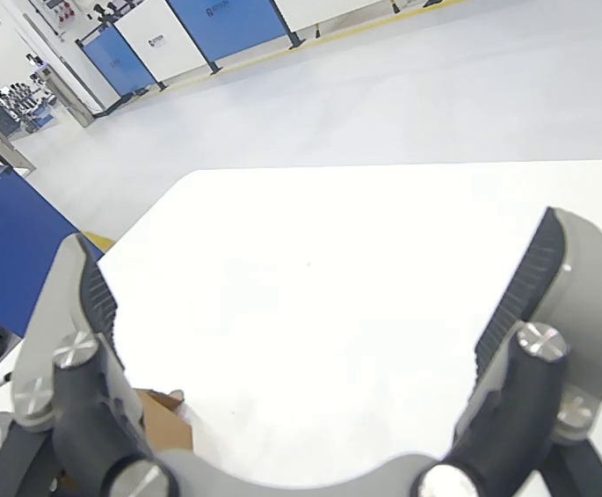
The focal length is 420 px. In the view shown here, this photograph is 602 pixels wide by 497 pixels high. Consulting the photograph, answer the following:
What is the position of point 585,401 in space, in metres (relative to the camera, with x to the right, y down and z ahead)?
(0.049, 0.026, 0.074)

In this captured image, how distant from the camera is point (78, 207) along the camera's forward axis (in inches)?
139.60

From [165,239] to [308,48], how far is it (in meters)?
3.531

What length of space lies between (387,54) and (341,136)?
3.090ft

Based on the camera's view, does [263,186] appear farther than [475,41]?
No

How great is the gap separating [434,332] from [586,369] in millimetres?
313

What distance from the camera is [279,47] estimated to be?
4364 millimetres

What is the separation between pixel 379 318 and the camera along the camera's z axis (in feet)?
1.357

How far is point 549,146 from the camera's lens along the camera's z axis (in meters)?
1.437

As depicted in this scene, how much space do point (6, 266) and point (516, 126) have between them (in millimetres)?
1973

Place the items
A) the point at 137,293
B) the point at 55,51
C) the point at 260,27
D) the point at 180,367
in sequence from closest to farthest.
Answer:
the point at 180,367 < the point at 137,293 < the point at 260,27 < the point at 55,51

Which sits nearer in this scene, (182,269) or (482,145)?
(182,269)

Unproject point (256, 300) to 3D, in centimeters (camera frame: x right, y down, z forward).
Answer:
(-4.8, 6.2, 51.9)

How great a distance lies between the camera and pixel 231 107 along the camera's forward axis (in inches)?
140.15

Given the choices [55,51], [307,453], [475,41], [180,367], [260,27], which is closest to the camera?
[307,453]

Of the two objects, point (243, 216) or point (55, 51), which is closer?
point (243, 216)

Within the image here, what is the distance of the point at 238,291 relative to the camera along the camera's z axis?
0.546 metres

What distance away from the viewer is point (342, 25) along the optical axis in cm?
374.2

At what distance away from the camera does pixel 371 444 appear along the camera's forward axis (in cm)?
33.7

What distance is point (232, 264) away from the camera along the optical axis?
0.597m

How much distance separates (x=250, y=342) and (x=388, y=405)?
0.571 feet

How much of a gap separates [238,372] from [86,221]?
3.204m

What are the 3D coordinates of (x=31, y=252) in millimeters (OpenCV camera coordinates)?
(-1000, 16, 1538)
